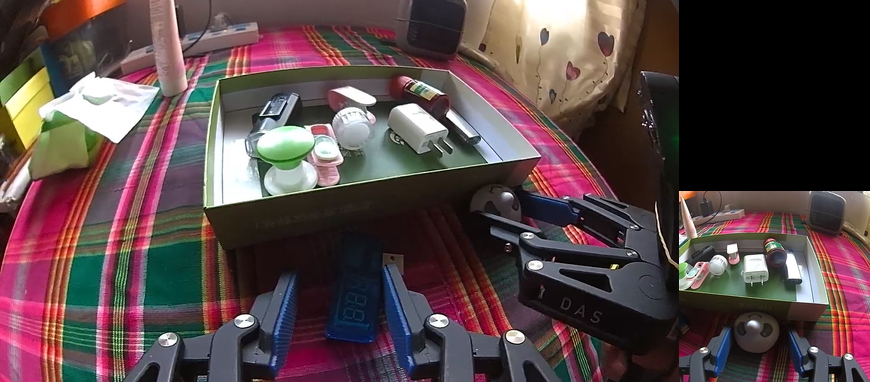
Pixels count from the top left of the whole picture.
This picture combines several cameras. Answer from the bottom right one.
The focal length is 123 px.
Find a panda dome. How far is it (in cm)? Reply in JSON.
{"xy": [756, 334], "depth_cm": 10.6}
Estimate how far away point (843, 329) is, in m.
0.118
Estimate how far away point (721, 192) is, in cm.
43.8
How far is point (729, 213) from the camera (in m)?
0.382
